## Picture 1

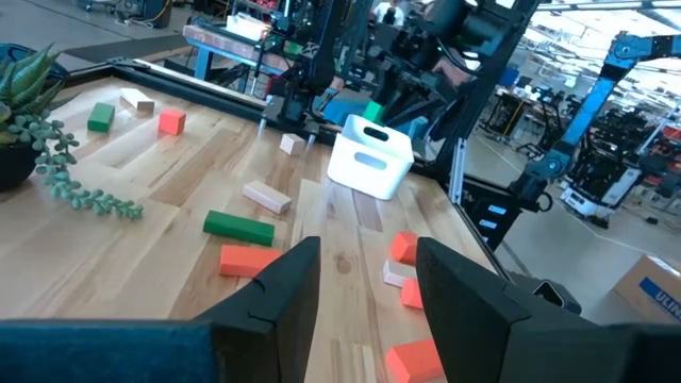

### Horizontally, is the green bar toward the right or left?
Left.

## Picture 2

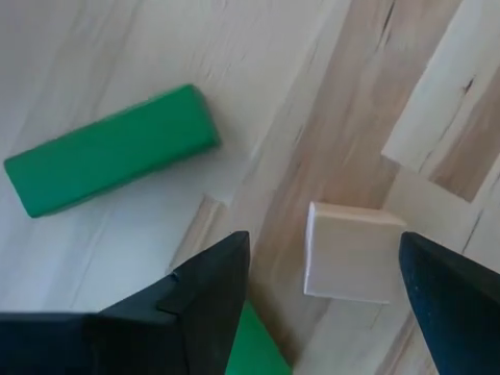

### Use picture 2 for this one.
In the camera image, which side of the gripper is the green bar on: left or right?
Left.

